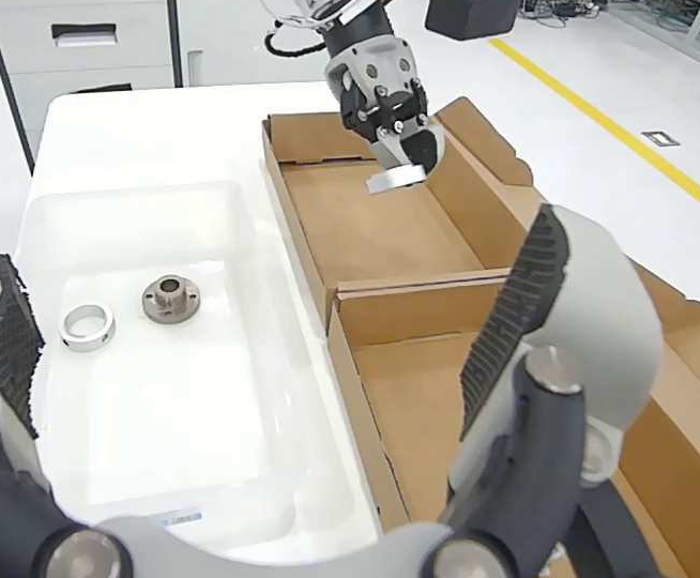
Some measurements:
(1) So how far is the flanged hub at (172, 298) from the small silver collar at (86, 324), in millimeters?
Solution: 85mm
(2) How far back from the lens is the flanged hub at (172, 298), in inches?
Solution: 18.6in
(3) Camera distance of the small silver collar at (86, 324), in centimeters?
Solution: 46.5cm
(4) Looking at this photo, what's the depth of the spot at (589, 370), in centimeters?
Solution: 8.9cm
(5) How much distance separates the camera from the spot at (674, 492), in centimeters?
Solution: 40.6cm
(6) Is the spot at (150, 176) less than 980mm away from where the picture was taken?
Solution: yes
